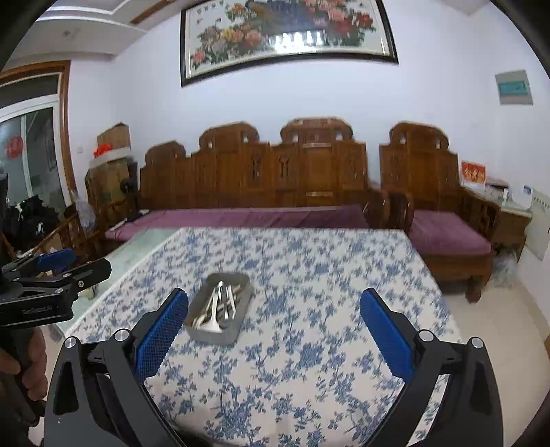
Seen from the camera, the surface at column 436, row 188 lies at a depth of 1.22 m.
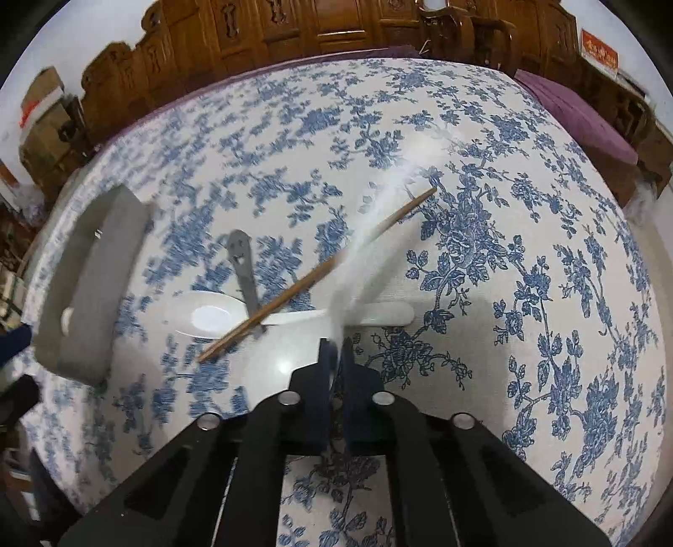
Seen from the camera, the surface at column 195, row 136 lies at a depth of 0.31 m.
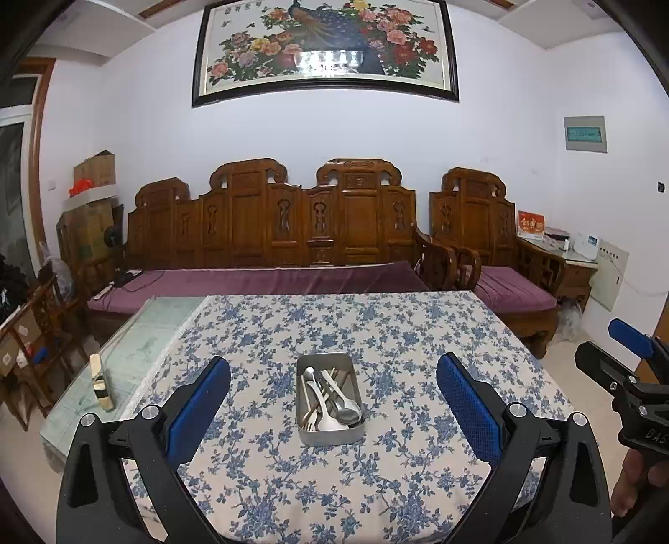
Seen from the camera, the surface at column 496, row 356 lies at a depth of 0.60 m.
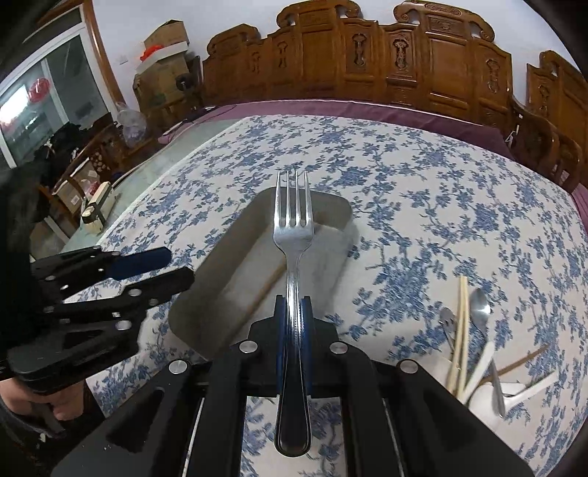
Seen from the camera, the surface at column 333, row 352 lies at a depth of 0.08 m.
